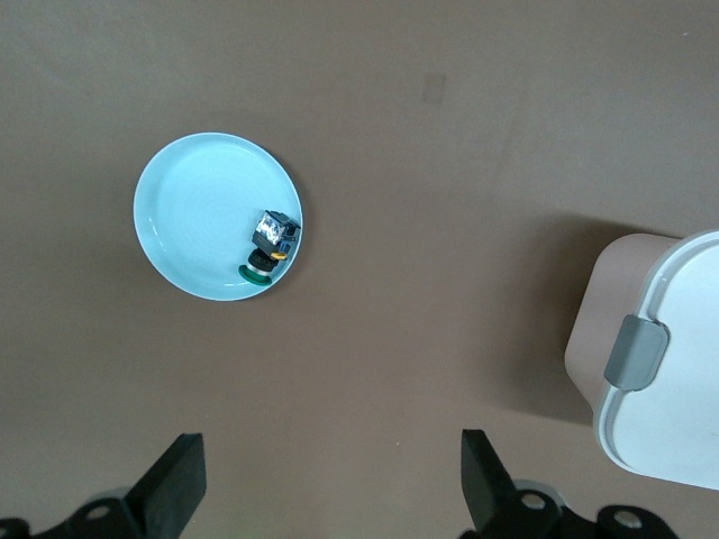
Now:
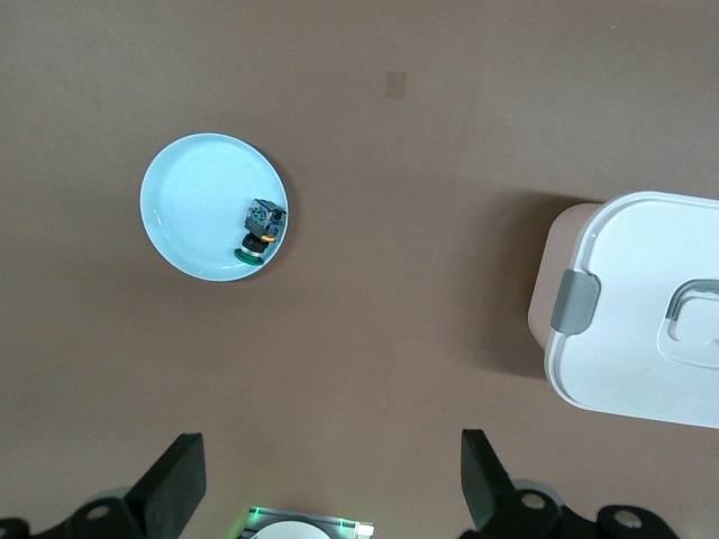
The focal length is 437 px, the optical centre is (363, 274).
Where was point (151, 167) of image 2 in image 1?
[147, 169]
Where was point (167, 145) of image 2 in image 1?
[168, 144]
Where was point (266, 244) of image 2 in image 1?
[276, 262]
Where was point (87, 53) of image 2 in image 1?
[79, 33]
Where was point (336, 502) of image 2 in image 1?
out of view
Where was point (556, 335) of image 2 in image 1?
[611, 389]
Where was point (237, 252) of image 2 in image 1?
[242, 269]
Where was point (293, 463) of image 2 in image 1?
[292, 501]
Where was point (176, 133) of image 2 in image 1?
[179, 130]
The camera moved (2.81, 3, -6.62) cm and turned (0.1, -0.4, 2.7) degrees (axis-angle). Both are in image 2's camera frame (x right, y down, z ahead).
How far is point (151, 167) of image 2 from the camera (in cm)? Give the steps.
In image 1: (147, 169)
Lens distortion: small
Without the rotation = (147, 169) rotated by (-0.1, 0.4, -2.7) degrees = (146, 180)
Parallax in y = 180 - 167 = 13 px
Pixels from centre = 180 - 274 = -94 px
Depth = (focal length * move down - pixels from centre * move ahead) / parallax = (437 * 3 - (-94) * (-6.62)) / 13 = (1311 - 622.28) / 13 = 688.72 / 13 = 53.0 cm
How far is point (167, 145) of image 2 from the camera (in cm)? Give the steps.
In image 1: (168, 144)
Lens distortion: small
Without the rotation = (168, 144) rotated by (-0.1, 0.4, -2.7) degrees = (166, 154)
Parallax in y = 154 - 145 = 9 px, too small to triangulate
Depth by eye ≈ 54.2 cm
